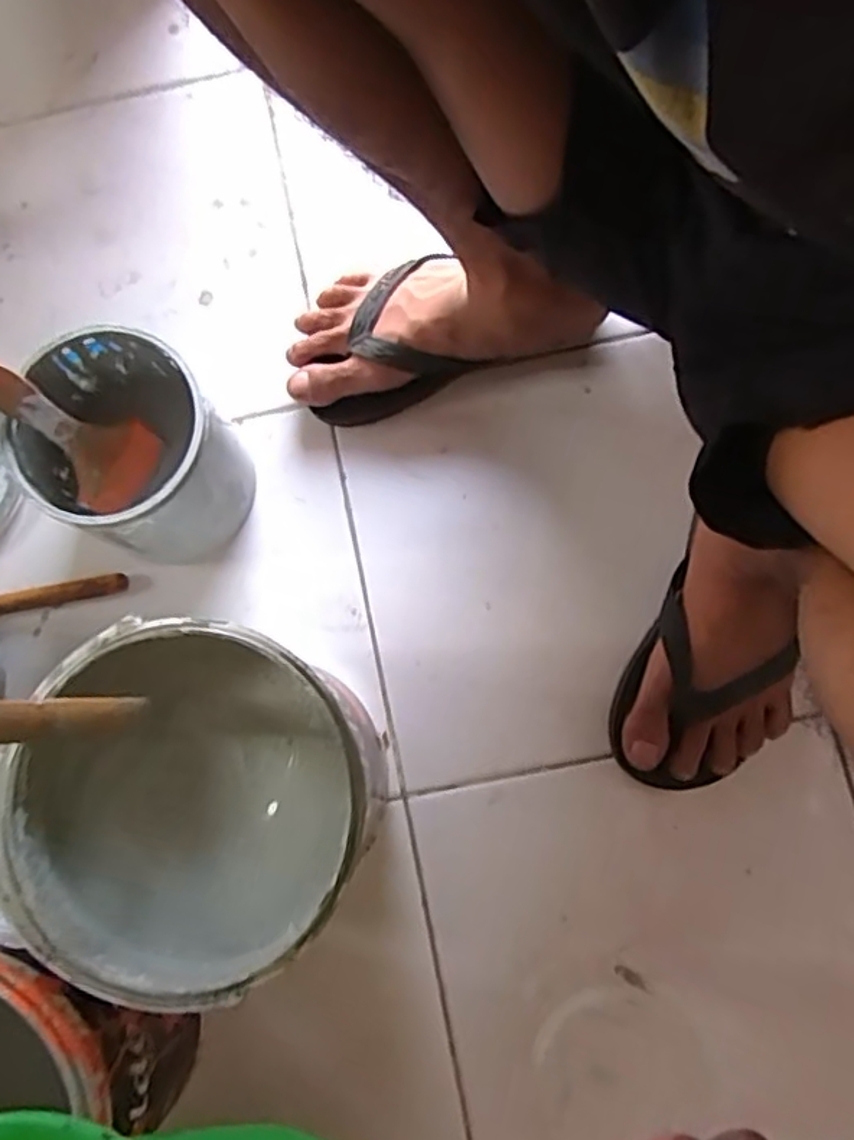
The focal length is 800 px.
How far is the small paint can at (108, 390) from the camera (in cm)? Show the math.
Edge pixels: (8, 451), (246, 451)
True size ≈ 16.3 cm
Size in pixels = 246 − 8 = 238 px
Distance from the camera = focal length × true size ÷ size in pixels = 800 × 16.3 ÷ 238 = 54.8 cm
